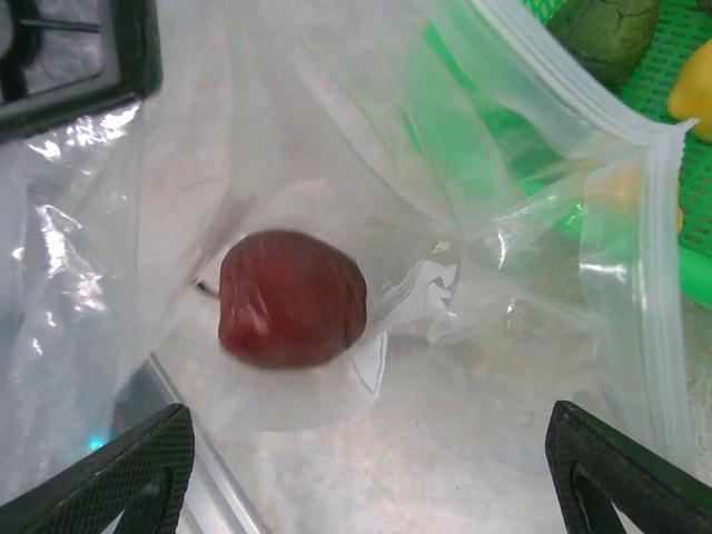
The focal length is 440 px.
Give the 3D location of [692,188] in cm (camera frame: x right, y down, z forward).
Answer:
(18.6, -4.4, 24.0)

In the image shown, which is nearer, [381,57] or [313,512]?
[313,512]

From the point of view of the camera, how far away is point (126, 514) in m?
0.080

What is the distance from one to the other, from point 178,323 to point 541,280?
29.4cm

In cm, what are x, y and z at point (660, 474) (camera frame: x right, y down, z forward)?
(4.3, 3.0, 6.2)

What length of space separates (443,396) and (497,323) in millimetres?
57

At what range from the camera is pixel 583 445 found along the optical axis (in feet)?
0.258

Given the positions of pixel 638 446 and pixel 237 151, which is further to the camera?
pixel 237 151

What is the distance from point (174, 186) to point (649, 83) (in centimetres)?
39.9

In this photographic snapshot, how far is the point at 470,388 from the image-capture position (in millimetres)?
264

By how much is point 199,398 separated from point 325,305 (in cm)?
18.6

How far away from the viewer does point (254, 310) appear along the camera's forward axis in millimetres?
209

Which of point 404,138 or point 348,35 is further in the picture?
point 348,35

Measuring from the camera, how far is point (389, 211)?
1.055ft

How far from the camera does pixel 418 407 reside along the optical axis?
27.4 centimetres

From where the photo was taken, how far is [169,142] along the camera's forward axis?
1.489ft

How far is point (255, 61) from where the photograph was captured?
43.3 cm
